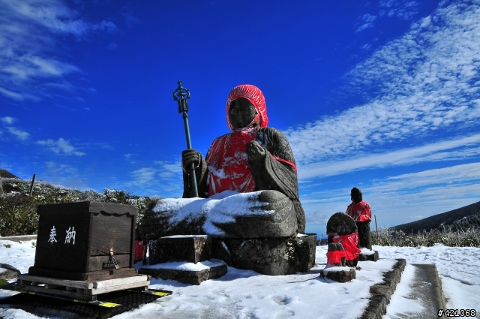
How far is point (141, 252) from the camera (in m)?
4.410
